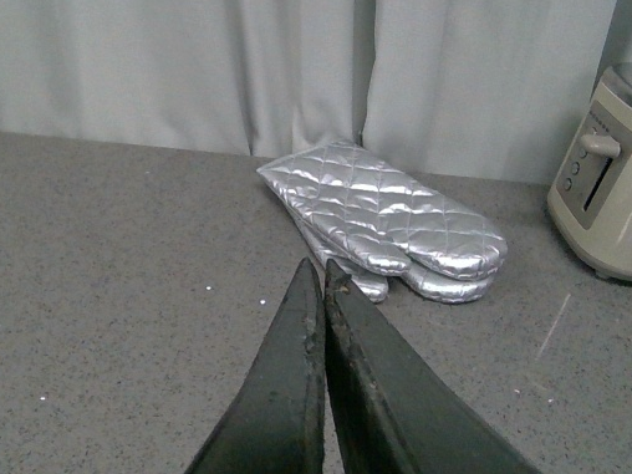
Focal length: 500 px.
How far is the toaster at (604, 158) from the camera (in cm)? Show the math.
Physical size: about 20.8 cm
Edge pixels: (604, 71), (604, 276)
Size in the image = 276 - 71 = 205 px
Distance from the camera = focal length * physical size / size in the image = 500 * 20.8 / 205 = 50.7 cm
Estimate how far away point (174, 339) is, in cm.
43.2
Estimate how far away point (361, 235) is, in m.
0.49
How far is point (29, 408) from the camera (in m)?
0.37
